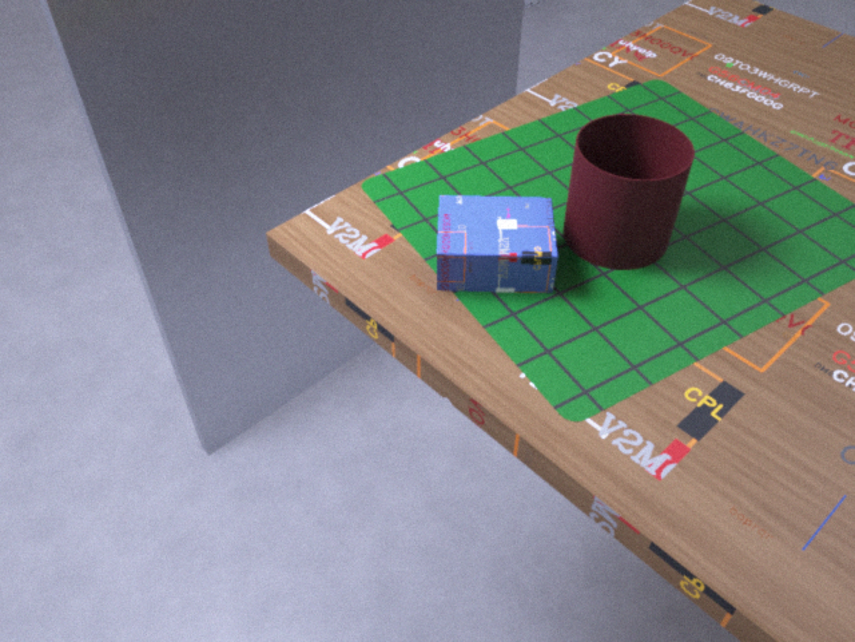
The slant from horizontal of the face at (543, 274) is 90 deg.
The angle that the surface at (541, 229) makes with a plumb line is 90 deg.
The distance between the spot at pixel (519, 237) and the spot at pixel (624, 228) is 7.9 centimetres.
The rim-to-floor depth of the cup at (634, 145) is 8.1 centimetres.
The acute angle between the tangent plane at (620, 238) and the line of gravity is 1 deg.
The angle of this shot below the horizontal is 46 deg.
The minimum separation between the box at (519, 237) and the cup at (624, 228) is 1.3 centimetres.
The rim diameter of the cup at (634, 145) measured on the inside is 8.4 centimetres.
